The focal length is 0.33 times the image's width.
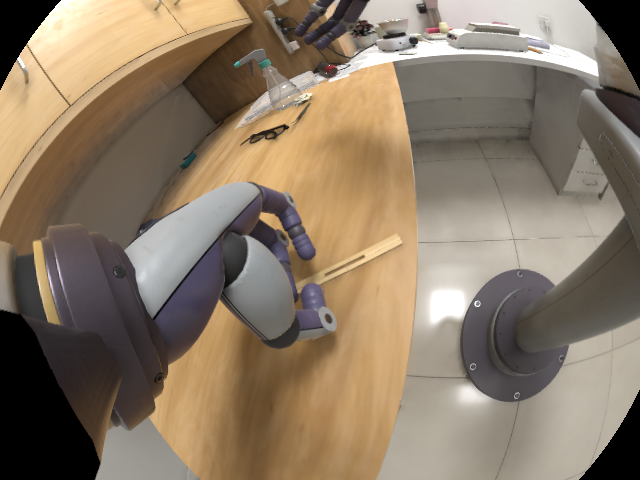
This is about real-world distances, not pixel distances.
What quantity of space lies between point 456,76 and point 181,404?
159.9 centimetres

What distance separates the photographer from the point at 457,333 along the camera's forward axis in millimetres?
662

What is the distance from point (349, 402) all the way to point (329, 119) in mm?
431

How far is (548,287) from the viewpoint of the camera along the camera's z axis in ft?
1.62

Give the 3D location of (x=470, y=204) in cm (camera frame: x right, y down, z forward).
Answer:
(78.7, -18.6, 91.0)

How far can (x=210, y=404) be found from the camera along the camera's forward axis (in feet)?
0.53

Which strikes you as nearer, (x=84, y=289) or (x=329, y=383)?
(x=84, y=289)

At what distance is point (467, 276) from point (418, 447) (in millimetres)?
742

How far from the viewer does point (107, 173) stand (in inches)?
21.48

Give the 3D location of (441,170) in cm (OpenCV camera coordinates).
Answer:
(73.8, -42.2, 110.1)

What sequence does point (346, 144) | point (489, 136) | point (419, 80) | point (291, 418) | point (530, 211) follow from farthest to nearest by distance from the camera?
1. point (489, 136)
2. point (419, 80)
3. point (530, 211)
4. point (346, 144)
5. point (291, 418)

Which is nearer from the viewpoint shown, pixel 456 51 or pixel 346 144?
pixel 346 144

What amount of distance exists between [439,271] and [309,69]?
105.8 centimetres

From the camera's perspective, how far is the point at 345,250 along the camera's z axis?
7.76 inches

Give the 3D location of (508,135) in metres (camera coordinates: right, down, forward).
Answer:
(1.318, -0.731, 0.941)

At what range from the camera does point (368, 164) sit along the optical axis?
24.8 centimetres

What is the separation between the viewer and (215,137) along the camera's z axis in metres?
0.79

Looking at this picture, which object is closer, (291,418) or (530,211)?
(291,418)

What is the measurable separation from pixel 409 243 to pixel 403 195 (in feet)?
0.19

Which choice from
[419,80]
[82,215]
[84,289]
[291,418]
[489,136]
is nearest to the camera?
[84,289]

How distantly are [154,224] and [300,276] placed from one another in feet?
0.50

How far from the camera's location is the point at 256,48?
641 mm

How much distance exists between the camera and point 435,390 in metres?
0.58
